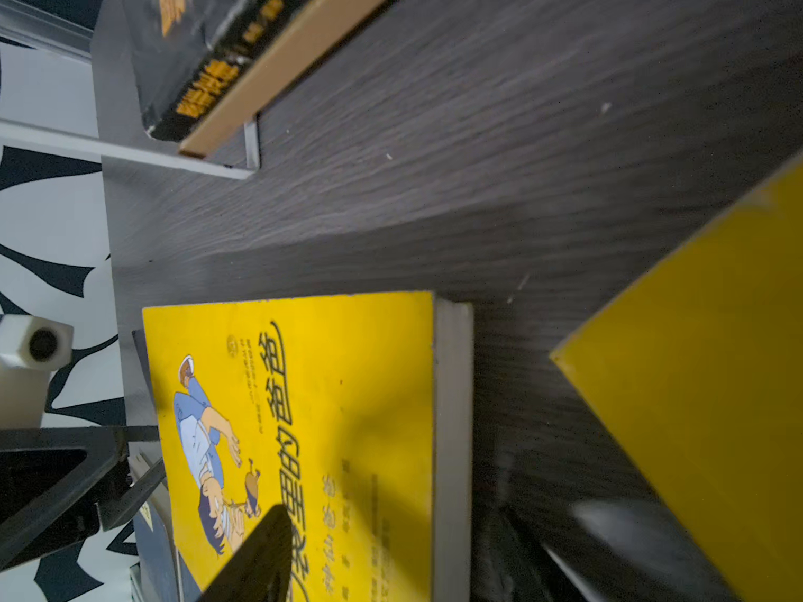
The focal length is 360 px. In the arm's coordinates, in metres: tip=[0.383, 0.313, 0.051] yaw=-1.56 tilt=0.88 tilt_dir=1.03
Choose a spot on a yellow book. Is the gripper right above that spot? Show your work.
Yellow book: pixel (747, 368)
Going straight down, the gripper lands at: (386, 524)
Gap right in the image ≈ 0.066 m
Gap up in the image ≈ 0.045 m
Image right, in the arm's axes = (cos(yaw), sin(yaw)) = (cos(-1.56), sin(-1.56)) = (0.011, -1.000)
Image up, in the arm's axes = (-sin(yaw), cos(yaw)) = (1.000, 0.011)
Move = gap right · image right + gap up · image up = 0.066 · (0.011, -1.000) + 0.045 · (1.000, 0.011) = (0.046, -0.066) m
Target = tip + move = (0.383, 0.313) + (0.046, -0.066) = (0.429, 0.247) m
Length of the move = √(0.046² + (-0.066)²) = 0.080 m
Lined up (within 0.02 m)? 0.080 ≥ 0.02, so no
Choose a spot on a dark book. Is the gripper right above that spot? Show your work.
Dark book: pixel (197, 40)
Going straight down, the gripper lands at: (386, 524)
Gap right in the image ≈ -0.048 m
Gap up in the image ≈ 0.127 m
Image right, in the arm's axes = (cos(yaw), sin(yaw)) = (cos(-1.56), sin(-1.56)) = (0.011, -1.000)
Image up, in the arm's axes = (-sin(yaw), cos(yaw)) = (1.000, 0.011)
Move = gap right · image right + gap up · image up = -0.048 · (0.011, -1.000) + 0.127 · (1.000, 0.011) = (0.126, 0.049) m
Target = tip + move = (0.383, 0.313) + (0.126, 0.049) = (0.509, 0.362) m
Length of the move = √(0.126² + 0.049²) = 0.135 m
Lined up (within 0.02 m)? 0.135 ≥ 0.02, so no
